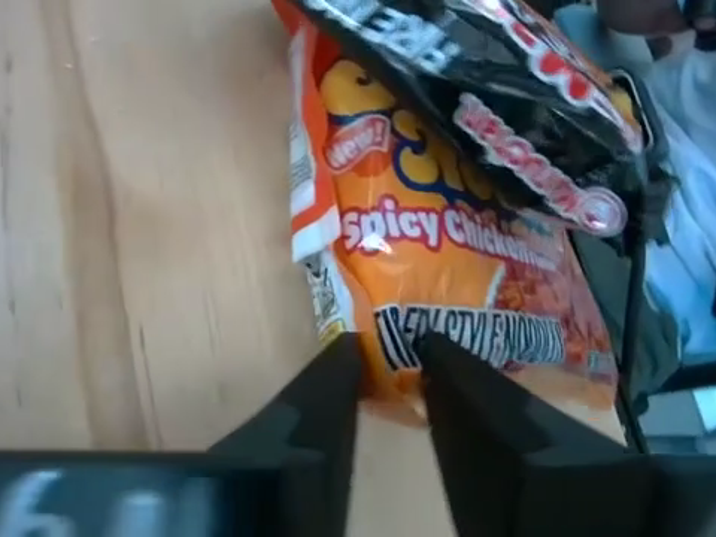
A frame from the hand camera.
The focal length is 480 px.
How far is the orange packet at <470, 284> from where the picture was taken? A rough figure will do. about 5 in
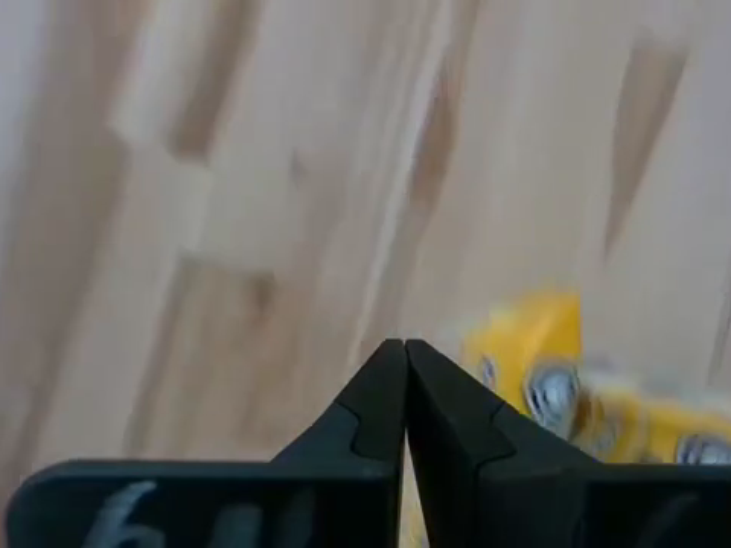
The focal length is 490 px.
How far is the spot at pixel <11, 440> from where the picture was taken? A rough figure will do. about 8 in
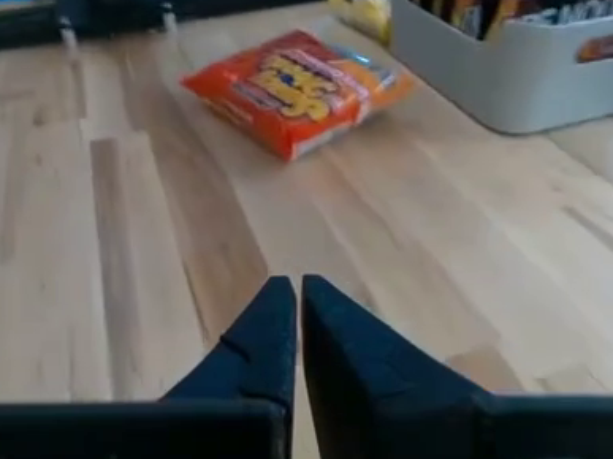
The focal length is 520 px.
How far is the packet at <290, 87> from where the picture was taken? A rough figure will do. about 14 in
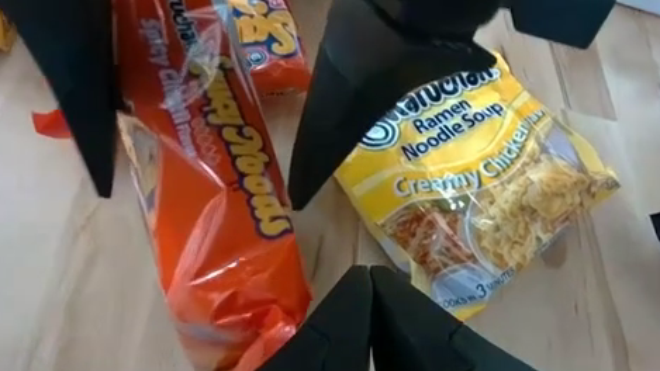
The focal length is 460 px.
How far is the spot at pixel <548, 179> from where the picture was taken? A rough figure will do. about 9 in
